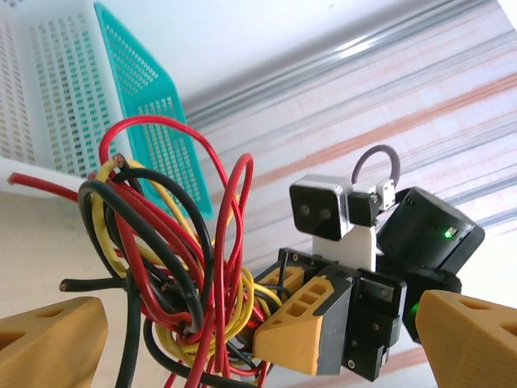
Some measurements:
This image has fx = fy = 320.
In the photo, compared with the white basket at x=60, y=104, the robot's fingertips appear lower.
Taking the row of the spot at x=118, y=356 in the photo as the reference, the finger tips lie above it.
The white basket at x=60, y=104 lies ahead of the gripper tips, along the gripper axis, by 35.4 centimeters.
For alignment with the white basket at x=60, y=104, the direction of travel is left.
